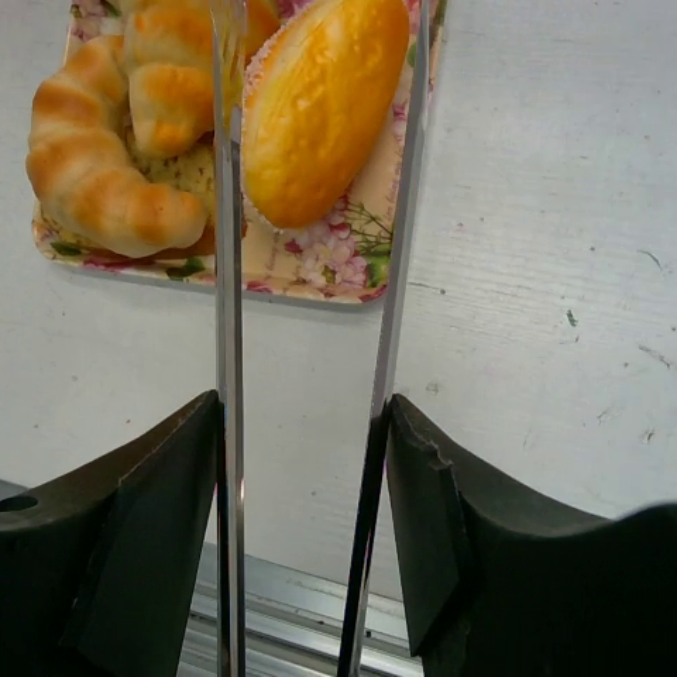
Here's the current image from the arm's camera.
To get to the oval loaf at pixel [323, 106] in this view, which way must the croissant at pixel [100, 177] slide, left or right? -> right
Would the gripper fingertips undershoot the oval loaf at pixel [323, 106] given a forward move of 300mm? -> no
